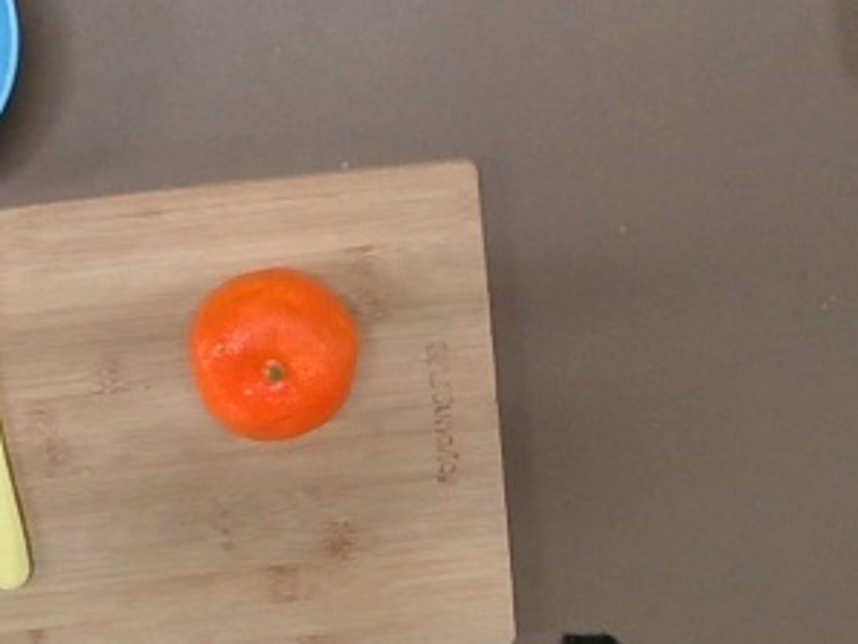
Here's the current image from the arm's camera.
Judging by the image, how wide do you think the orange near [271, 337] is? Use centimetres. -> About 7.0 centimetres.
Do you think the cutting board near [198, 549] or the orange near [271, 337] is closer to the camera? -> The orange.
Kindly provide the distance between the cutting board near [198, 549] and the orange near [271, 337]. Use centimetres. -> About 13.4 centimetres.
